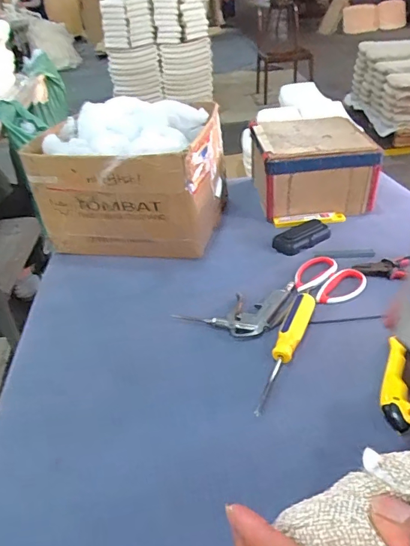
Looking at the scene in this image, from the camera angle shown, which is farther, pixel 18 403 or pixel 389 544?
pixel 18 403

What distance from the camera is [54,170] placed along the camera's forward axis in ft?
2.290

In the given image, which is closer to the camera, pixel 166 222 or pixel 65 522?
pixel 65 522

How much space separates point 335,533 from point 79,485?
0.331 metres

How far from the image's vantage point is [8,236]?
153.2cm

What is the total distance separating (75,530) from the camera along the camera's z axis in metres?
0.407

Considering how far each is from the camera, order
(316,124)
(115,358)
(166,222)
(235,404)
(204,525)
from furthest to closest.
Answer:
(316,124), (166,222), (115,358), (235,404), (204,525)

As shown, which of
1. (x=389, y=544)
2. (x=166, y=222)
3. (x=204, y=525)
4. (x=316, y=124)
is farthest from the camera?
(x=316, y=124)

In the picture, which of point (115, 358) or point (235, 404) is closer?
point (235, 404)

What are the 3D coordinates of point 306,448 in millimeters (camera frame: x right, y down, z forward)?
(107, 186, 455)

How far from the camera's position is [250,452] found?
457 mm

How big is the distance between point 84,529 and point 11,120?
6.147 ft

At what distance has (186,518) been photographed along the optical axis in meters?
0.410

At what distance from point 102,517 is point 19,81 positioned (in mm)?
2566

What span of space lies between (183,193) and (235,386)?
30.8 centimetres

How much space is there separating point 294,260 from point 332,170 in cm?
19.5

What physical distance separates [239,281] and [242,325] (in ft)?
0.349

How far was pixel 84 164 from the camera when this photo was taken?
67.0cm

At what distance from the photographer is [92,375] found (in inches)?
21.76

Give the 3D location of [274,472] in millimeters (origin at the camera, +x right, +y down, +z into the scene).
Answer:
(71, 205, 441)

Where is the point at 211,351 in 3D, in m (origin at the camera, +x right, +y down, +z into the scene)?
(0.009, 0.106, 0.581)

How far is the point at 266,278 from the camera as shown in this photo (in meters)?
0.692

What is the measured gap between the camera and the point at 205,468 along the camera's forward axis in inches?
17.65
